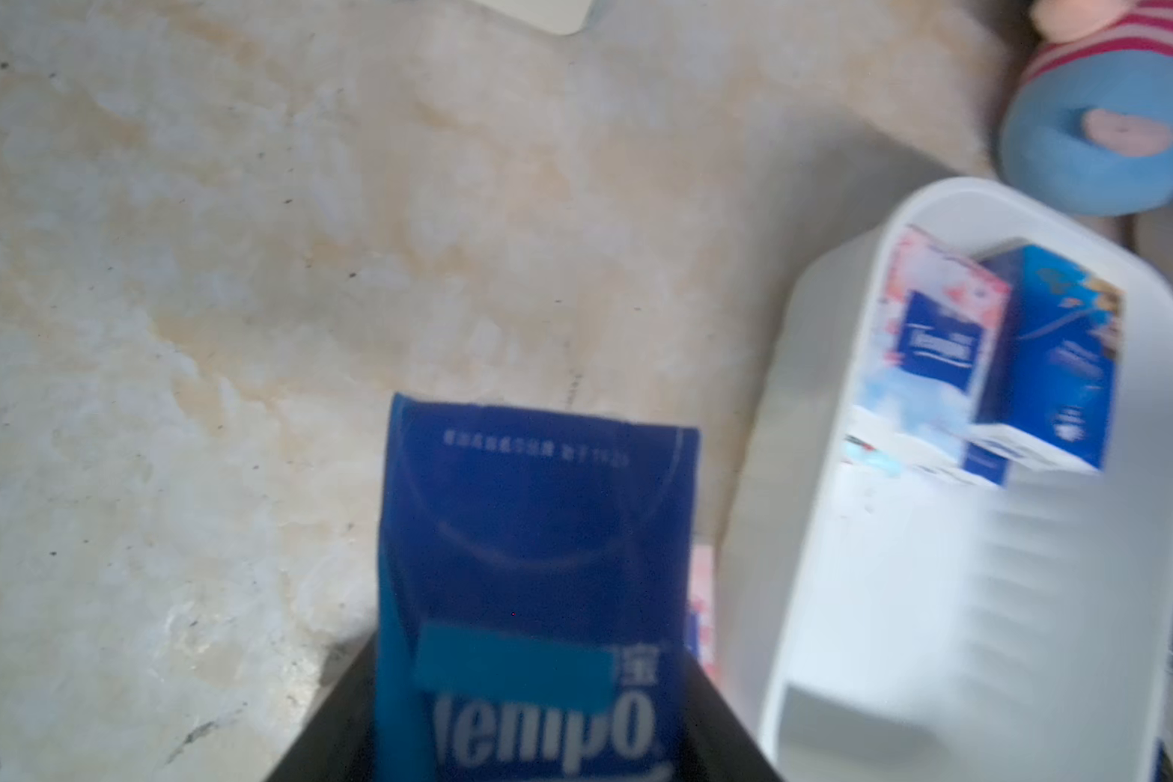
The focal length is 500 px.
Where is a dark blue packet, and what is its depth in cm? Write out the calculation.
Location: (535, 533)
Opposite edges: (378, 601), (687, 616)
Apparent size = sqrt((687 - 378)^2 + (616 - 601)^2) = 309 px
Actual size ≈ 4.1 cm
Distance from the camera = focal length * actual size / apparent size = 500 * 4.1 / 309 = 6.6 cm
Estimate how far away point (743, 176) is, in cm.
24.7
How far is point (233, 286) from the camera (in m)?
0.199
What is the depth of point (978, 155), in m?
0.277
